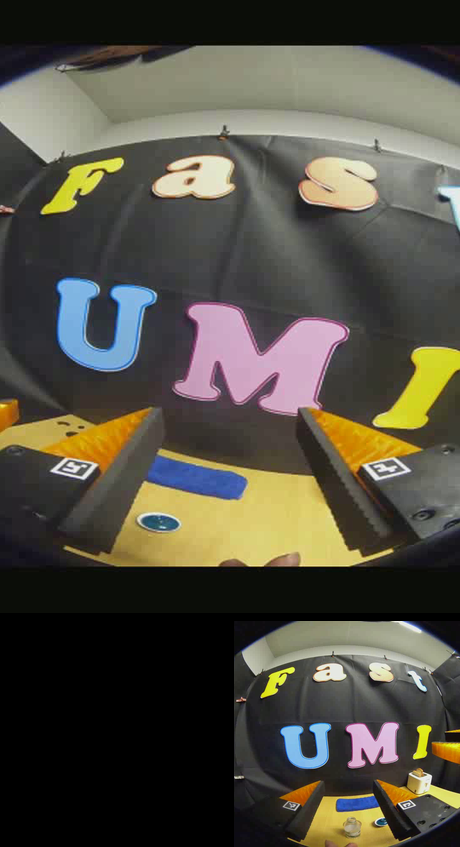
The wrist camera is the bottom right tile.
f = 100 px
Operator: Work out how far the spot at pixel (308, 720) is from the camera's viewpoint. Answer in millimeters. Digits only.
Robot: 582
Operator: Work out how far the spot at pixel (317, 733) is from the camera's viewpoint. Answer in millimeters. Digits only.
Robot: 582
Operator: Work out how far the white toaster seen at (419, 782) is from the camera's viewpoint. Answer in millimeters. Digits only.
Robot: 500
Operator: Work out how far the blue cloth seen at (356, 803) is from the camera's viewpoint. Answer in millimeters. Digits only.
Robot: 550
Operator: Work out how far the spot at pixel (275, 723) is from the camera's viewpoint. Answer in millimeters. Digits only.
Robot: 565
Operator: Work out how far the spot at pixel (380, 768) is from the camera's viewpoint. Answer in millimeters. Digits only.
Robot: 624
